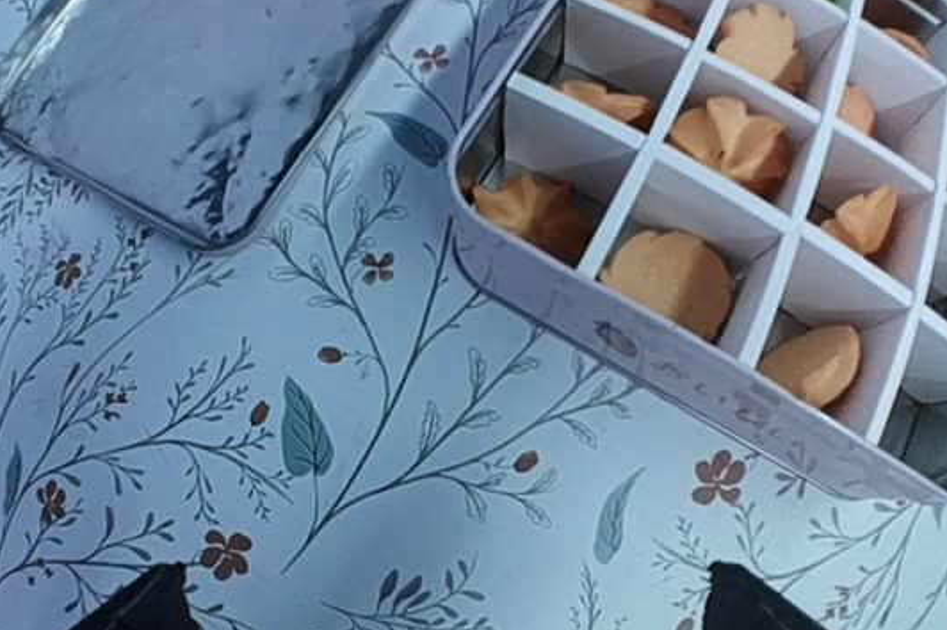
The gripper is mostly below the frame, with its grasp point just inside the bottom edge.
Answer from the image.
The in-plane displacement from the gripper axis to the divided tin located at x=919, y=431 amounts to 16.9 cm right and 2.8 cm down.
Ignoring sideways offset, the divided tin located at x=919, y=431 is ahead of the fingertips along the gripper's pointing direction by 7.0 cm.
